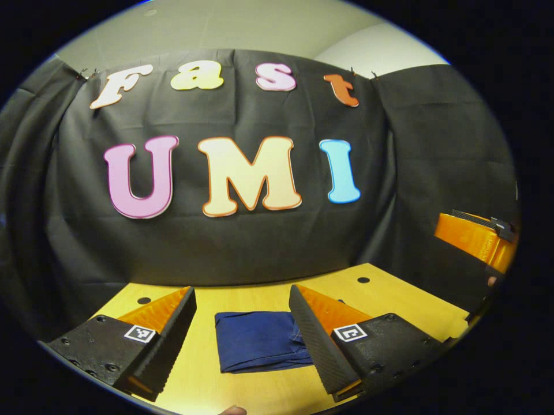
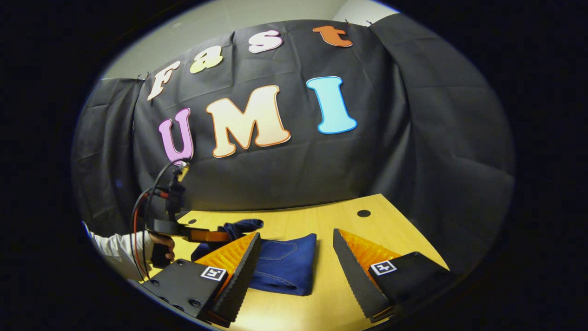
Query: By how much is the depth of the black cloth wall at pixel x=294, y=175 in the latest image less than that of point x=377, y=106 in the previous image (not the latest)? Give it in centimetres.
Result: 14.7 cm
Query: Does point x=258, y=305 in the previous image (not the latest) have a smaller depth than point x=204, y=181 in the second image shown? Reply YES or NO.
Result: YES
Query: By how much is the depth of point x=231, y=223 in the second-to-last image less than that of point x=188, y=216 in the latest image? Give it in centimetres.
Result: 9.6 cm
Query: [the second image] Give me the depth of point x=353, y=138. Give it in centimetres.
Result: Around 57.8 cm
